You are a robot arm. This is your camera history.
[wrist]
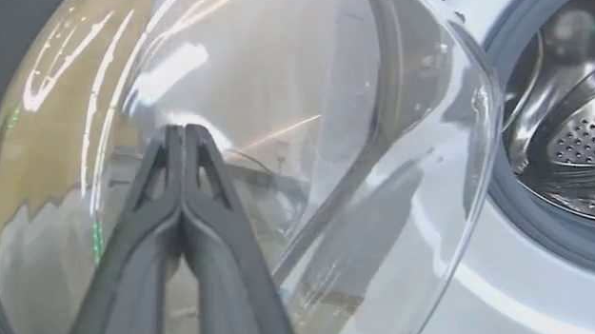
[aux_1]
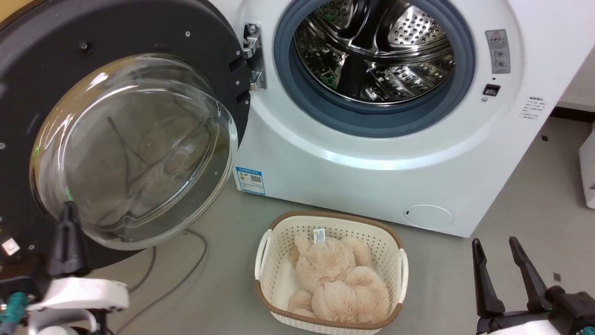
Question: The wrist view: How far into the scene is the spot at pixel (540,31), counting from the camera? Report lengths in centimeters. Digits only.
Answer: 44.5

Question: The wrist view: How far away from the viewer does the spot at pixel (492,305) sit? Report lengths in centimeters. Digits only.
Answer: 54.7

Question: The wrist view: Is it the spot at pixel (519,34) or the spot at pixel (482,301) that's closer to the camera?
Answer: spot at pixel (519,34)

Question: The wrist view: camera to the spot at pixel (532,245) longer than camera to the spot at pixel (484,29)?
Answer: yep

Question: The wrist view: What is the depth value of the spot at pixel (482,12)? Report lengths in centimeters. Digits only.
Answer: 43.9

